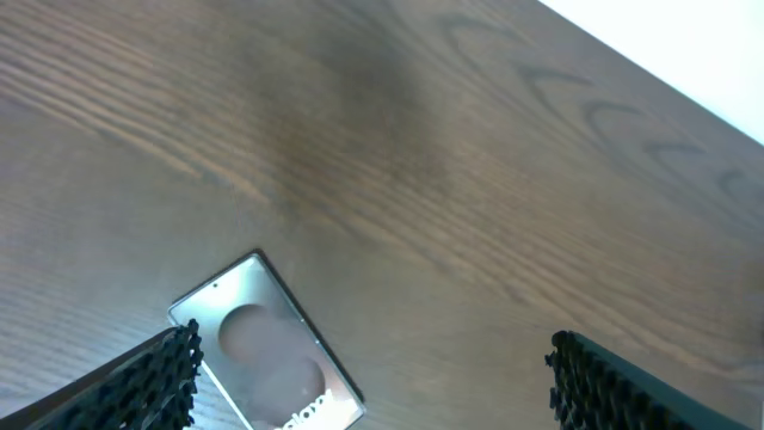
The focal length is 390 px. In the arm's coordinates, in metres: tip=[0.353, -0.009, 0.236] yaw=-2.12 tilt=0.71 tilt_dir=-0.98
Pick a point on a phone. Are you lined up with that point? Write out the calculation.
Phone: pixel (277, 374)
Going straight down, the gripper lands at: (283, 305)
Offset right in the picture ≈ -0.001 m
Offset up in the picture ≈ -0.054 m
Picture right, in the arm's axes = (cos(yaw), sin(yaw)) = (cos(-2.12), sin(-2.12)) = (-0.522, -0.853)
Picture up, in the arm's axes = (-sin(yaw), cos(yaw)) = (0.853, -0.522)
Move = offset right × picture right + offset up × picture up = -0.001 × (-0.522, -0.853) + (-0.054) × (0.853, -0.522) = (-0.046, 0.029) m
Goal = tip + move = (0.353, -0.009) + (-0.046, 0.029) = (0.307, 0.020) m
Distance to move = √((-0.046)² + 0.029²) = 0.054 m
Lined up (within 0.02 m)? 0.054 ≥ 0.02, so no
